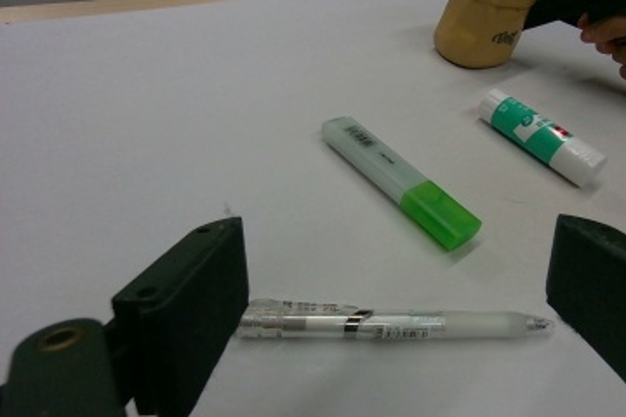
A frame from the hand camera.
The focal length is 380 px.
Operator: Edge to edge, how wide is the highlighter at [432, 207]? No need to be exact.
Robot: about 1 inch
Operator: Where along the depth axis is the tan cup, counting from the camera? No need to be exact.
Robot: about 14 inches
